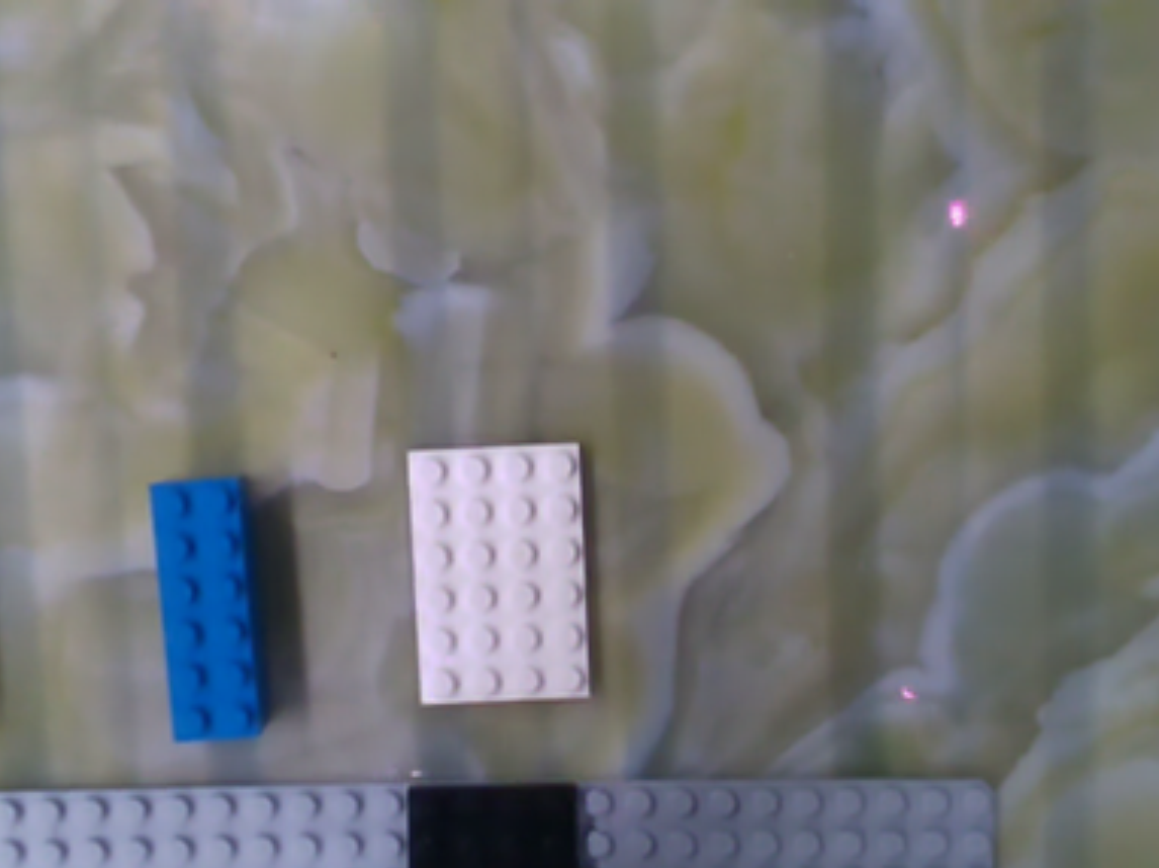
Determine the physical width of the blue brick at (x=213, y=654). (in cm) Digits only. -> 1.7
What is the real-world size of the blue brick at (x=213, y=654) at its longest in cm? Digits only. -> 4.8
